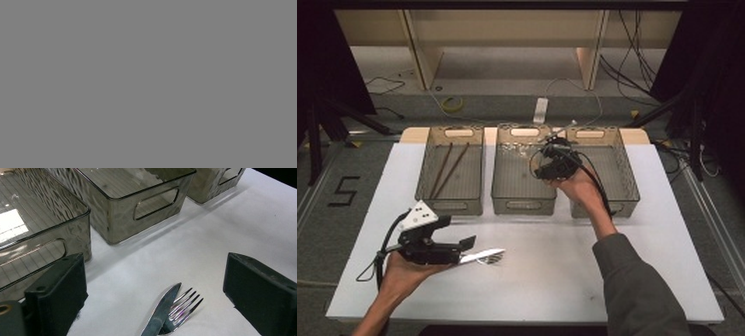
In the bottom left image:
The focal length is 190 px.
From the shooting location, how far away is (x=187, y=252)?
0.882ft

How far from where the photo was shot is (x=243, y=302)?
8.6 centimetres

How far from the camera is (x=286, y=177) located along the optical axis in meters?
0.640

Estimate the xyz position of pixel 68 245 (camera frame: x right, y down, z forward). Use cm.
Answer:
(-8.2, -0.7, 18.3)

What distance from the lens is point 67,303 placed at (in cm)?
7.3

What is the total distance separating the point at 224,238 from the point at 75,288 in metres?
0.274

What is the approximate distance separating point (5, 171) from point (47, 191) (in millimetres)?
154

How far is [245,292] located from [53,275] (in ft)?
0.270

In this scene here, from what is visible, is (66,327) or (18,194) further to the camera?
(18,194)

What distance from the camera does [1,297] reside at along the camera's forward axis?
6.40 inches

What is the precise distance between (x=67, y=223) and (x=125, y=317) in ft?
0.363

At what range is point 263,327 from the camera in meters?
0.076

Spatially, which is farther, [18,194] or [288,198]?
[288,198]

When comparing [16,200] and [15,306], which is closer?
[15,306]

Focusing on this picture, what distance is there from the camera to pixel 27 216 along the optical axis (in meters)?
0.258

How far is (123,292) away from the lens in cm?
21.3

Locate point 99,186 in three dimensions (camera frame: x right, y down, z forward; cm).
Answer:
(-9.1, -12.2, 33.8)

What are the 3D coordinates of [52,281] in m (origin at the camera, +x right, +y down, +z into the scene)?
(-0.035, 0.011, 0.066)

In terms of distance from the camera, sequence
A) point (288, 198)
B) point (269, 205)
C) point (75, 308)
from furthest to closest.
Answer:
point (288, 198) → point (269, 205) → point (75, 308)

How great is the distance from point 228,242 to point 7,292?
295 millimetres

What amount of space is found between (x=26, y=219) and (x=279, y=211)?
0.460m

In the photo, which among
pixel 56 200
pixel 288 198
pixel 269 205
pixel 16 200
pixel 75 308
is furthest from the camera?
pixel 288 198

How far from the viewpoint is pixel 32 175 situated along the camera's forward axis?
25.5 centimetres
